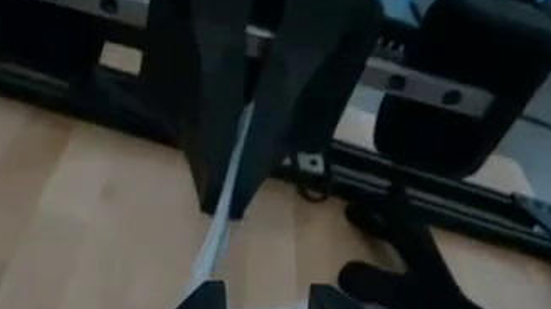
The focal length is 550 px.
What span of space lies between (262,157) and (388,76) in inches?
3.07

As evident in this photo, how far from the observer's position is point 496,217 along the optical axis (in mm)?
618

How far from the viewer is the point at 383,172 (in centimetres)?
59.5

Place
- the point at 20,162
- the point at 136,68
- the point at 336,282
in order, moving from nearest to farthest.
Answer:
the point at 20,162 < the point at 336,282 < the point at 136,68

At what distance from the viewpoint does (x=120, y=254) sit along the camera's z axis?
15.58 inches

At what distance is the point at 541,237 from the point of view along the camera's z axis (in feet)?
2.002

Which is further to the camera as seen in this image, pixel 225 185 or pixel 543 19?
pixel 543 19

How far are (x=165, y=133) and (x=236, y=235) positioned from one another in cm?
12.3

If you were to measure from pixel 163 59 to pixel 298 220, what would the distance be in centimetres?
34.5

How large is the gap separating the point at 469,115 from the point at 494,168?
1.834ft

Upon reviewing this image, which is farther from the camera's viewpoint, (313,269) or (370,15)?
(313,269)

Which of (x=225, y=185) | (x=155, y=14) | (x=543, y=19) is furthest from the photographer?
(x=543, y=19)

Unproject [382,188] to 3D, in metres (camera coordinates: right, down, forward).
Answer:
(0.104, 0.036, 0.563)

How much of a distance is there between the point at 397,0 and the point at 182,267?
3.536m

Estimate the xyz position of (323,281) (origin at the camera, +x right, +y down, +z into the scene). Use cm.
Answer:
(3.9, 10.7, 45.9)

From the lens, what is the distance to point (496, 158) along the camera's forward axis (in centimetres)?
75.0

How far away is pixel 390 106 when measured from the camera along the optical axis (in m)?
0.219

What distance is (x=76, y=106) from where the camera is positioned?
490mm

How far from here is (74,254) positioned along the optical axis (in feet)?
1.246

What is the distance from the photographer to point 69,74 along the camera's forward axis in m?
0.206

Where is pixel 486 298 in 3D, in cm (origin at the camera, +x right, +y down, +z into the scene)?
(19.5, 13.5, 52.5)

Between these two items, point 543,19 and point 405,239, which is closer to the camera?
point 543,19
